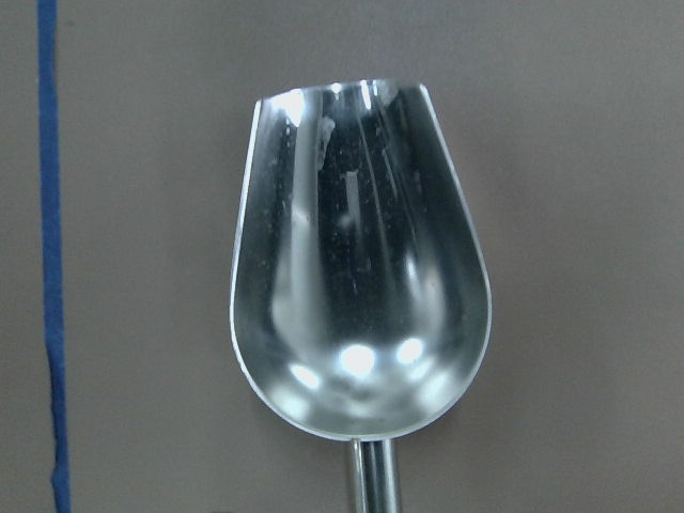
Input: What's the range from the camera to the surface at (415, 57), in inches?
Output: 8.8 in
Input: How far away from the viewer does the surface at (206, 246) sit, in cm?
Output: 23.2 cm
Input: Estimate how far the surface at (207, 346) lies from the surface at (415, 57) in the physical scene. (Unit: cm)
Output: 16.5 cm
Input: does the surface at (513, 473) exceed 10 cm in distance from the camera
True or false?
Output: true
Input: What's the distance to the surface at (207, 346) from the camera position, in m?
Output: 0.234 m
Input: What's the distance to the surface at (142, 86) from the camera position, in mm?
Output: 232 mm
